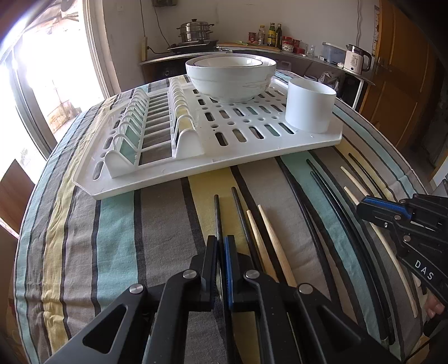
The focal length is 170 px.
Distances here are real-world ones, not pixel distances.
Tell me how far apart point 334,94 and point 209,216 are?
0.21 metres

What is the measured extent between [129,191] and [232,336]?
0.502 ft

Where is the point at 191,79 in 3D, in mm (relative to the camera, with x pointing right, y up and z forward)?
(-49, 188, 227)

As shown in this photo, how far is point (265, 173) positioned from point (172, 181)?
0.312 feet

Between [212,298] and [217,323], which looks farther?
[217,323]

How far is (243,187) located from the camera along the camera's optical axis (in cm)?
16.2

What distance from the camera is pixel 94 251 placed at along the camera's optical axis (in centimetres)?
12.3

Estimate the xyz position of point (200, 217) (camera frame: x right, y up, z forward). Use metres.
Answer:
(-0.018, -0.018, 0.144)

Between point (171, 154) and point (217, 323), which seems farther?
point (171, 154)

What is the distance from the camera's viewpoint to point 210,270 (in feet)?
0.27

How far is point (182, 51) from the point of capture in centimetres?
91.2

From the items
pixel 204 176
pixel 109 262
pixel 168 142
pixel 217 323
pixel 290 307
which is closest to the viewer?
pixel 290 307

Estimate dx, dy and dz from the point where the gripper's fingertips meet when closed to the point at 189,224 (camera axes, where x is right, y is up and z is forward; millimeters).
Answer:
(-27, 11, 9)

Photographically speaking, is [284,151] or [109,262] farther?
[284,151]

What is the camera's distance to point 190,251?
0.13 meters

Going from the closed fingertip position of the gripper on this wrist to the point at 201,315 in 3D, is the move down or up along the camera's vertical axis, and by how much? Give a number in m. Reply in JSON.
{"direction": "down", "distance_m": 0.048}

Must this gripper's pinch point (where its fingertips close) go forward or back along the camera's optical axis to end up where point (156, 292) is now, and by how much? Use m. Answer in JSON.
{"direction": "back", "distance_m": 0.062}

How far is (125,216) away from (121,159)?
0.06m

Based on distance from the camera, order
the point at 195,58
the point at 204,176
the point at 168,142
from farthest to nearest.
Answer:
the point at 195,58 → the point at 168,142 → the point at 204,176

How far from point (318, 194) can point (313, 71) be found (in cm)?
164.7

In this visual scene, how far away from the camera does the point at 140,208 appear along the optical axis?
0.15 metres

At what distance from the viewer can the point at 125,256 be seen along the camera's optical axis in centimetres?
12.2

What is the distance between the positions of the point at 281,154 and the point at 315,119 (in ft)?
0.26

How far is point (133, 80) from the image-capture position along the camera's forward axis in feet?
3.29

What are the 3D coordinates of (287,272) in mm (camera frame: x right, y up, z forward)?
(48, -56, 111)

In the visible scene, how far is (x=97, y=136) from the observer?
22.1cm

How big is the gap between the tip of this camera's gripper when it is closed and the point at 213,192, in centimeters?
4.9
